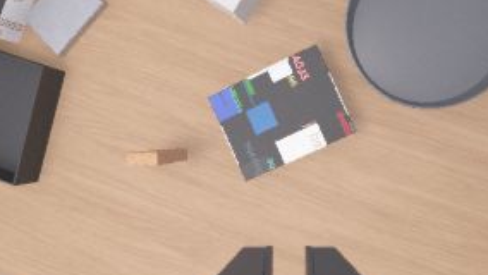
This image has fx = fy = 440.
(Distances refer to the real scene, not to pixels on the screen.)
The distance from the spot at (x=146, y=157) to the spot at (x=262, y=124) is 4.1 inches.
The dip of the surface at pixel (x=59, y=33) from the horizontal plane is 1 degree.
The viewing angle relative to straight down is 13 degrees.
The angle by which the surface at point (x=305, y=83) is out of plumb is 90 degrees.
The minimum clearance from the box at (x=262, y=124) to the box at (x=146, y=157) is 1.8 inches.
